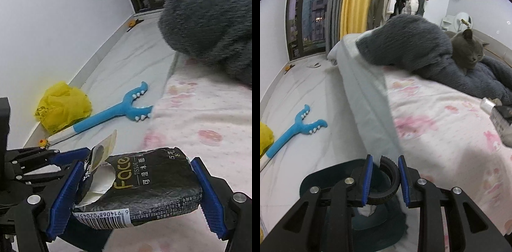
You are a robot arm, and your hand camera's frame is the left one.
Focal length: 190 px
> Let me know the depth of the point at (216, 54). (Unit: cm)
Close to 22.7 centimetres.
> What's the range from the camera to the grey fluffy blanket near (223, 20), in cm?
Roughly 19.6 centimetres.
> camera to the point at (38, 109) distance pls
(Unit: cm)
Approximately 98.9 centimetres.
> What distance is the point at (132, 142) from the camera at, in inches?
Depth: 33.0 inches.
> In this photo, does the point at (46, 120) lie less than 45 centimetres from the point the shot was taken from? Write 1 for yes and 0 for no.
0
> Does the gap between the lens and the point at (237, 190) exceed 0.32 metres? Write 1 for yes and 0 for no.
0
